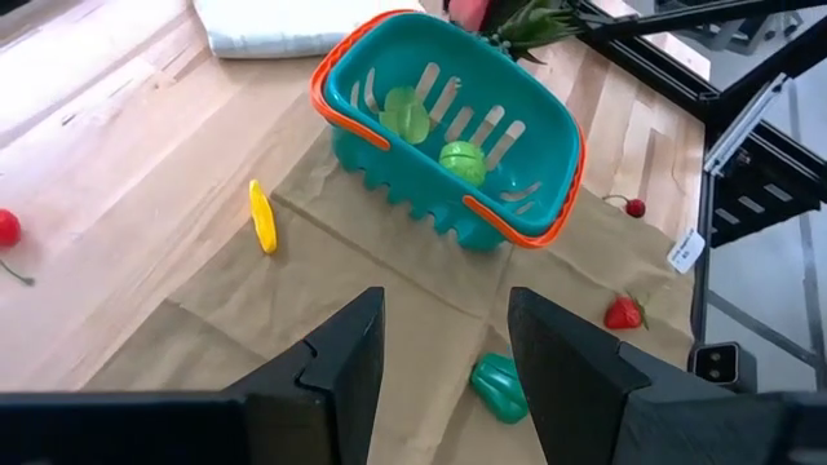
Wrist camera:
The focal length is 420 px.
<question>Cutting the photo along a vertical line between the green toy pepper seen at (x=495, y=381) and the red toy strawberry seen at (x=624, y=317), which half, left or right, would the green toy pepper seen at (x=495, y=381) end up in?</question>
<answer>left</answer>
<question>Reading the image from right to left, which do you come to first, the red toy strawberry seen at (x=624, y=317) or the green toy pepper seen at (x=495, y=381)?</question>
<answer>the red toy strawberry</answer>
